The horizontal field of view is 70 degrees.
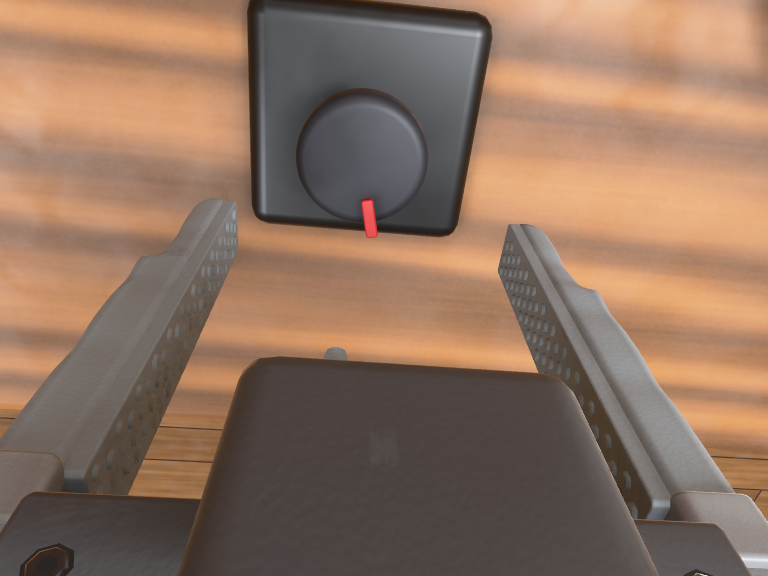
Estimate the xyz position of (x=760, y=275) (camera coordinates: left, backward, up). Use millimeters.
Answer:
(-179, -261, 6)

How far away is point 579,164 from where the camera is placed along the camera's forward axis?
0.231 m

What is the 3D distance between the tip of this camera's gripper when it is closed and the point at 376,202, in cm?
2.3

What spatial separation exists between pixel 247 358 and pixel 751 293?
25.0 centimetres

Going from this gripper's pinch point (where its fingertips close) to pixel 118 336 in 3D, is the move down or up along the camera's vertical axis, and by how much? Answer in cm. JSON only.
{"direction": "down", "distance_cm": 2.4}

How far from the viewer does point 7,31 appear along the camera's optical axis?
0.655 ft

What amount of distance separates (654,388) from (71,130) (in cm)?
22.5

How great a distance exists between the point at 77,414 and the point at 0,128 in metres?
0.190

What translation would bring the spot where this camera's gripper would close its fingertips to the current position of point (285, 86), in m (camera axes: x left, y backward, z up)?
(0.033, -0.035, 0.059)

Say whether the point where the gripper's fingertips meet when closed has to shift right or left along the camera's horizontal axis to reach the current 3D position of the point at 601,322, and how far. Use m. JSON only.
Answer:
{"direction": "right", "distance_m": 0.052}

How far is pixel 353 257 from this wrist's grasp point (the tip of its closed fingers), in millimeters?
84

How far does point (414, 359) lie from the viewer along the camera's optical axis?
11.12 inches

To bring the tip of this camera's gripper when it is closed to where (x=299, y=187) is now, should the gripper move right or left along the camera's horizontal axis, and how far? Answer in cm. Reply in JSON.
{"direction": "left", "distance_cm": 3.1}

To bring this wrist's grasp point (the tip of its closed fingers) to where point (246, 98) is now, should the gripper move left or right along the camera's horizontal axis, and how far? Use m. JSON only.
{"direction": "left", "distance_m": 0.050}

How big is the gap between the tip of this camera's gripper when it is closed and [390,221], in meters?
0.066

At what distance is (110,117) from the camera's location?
0.710 feet

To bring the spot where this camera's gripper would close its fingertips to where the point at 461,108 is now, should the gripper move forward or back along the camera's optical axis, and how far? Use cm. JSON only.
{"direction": "forward", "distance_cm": 4.1}

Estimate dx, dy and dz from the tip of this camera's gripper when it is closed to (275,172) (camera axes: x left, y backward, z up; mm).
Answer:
(40, -52, 31)

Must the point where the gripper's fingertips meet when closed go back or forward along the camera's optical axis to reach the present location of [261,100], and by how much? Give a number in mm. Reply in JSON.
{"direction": "forward", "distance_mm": 38}

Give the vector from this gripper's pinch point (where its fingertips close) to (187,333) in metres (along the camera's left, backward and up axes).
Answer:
(0.039, 0.048, -0.026)
